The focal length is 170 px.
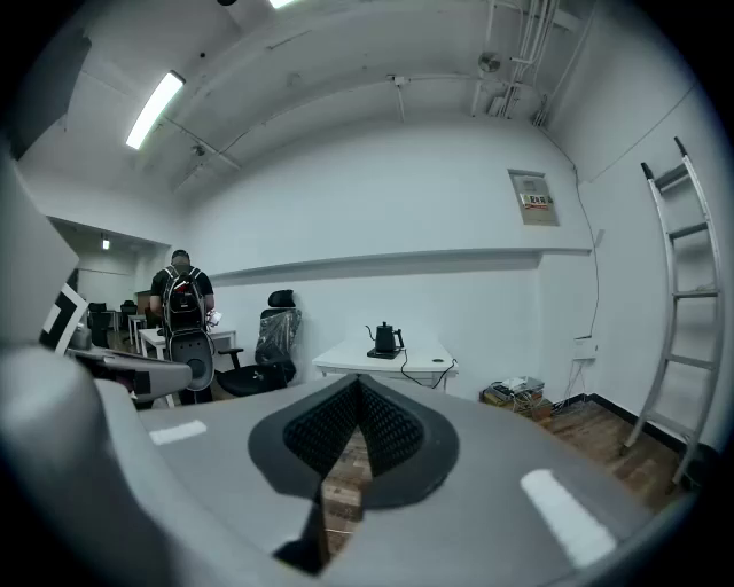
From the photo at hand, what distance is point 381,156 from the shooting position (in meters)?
1.416

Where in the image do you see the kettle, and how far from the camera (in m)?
(387, 338), 1.085 m

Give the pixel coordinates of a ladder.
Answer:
(688, 322)

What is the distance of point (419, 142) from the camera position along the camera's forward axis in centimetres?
133.5

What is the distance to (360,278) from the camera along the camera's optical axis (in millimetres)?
1574

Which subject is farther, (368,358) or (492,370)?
(492,370)

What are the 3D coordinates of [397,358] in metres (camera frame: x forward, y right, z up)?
(1.015, 0.199, -0.413)

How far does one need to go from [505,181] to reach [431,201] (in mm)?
744

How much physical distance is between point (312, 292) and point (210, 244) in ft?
6.085

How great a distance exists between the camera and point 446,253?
1.384m

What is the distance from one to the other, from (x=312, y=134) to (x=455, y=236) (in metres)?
2.027

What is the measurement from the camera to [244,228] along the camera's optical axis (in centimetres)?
178.6

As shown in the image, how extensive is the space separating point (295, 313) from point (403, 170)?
1.665 meters

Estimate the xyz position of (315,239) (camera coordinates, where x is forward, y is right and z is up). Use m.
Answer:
(1.521, -0.447, 0.475)

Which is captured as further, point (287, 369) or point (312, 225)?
point (312, 225)

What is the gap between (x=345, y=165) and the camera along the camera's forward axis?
59.02 inches

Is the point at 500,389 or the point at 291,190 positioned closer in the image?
the point at 500,389

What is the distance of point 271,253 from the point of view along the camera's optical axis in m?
1.647

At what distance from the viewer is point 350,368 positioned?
36.82 inches
